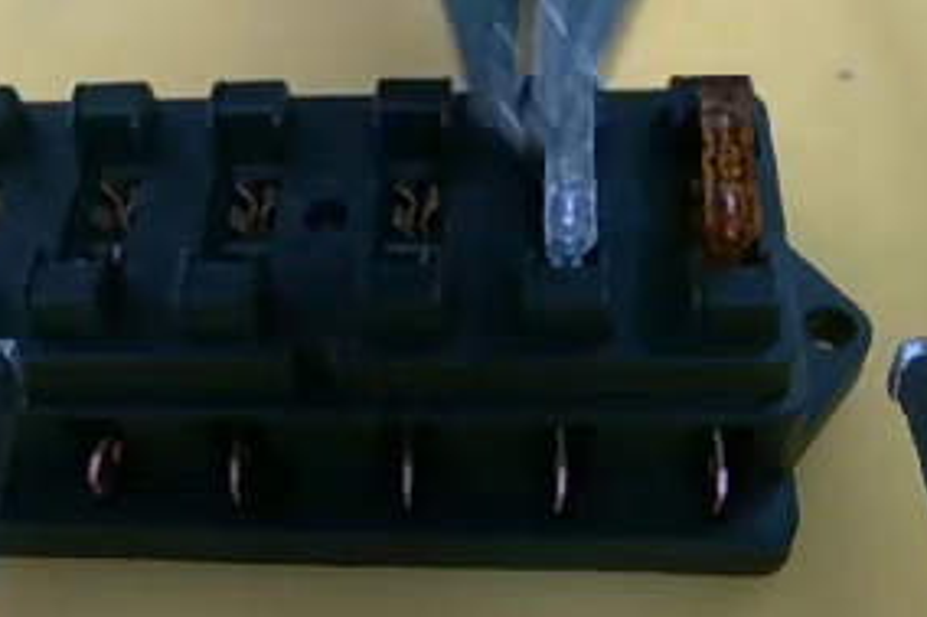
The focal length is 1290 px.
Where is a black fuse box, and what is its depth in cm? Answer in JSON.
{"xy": [305, 341], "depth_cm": 11.9}
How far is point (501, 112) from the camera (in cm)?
11.7
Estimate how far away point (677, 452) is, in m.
0.121
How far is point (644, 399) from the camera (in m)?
0.116
